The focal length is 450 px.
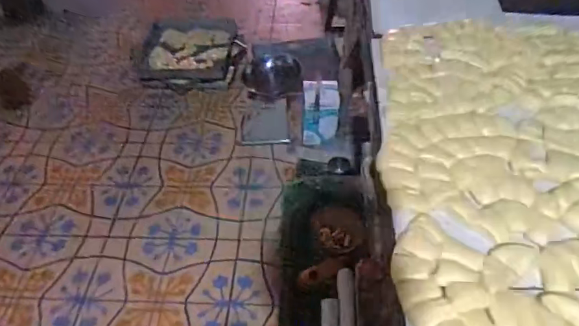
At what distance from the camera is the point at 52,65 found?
6.687 feet

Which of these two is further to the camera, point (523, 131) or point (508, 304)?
point (523, 131)

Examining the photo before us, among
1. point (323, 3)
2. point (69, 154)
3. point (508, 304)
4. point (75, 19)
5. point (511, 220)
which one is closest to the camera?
point (508, 304)

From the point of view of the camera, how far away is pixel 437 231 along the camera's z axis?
1.873ft

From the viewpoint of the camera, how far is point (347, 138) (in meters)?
1.625

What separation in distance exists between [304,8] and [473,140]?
2.186 meters

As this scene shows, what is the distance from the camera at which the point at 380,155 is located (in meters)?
0.646

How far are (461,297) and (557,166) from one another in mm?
266

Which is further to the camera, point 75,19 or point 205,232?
point 75,19

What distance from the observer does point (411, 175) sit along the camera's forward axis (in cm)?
62.1

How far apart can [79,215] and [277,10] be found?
170.5cm

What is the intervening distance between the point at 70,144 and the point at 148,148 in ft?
1.066

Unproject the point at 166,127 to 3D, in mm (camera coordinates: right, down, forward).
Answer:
(-542, -158, 2001)

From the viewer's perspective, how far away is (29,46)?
1971mm

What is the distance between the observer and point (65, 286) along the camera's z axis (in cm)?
157.5

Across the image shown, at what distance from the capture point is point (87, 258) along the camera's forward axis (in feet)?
5.394

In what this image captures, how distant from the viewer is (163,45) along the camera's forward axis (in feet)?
7.572

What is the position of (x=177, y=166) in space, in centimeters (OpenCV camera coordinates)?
(-45.6, 1.6, 183.9)

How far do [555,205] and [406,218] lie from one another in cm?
19.4

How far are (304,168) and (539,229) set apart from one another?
1.145 metres

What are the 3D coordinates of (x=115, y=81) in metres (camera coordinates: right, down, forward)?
(-0.843, -0.397, 2.197)

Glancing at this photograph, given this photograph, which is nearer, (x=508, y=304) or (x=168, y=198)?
(x=508, y=304)

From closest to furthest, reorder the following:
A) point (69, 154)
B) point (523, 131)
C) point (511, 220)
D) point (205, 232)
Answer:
point (511, 220) → point (523, 131) → point (205, 232) → point (69, 154)
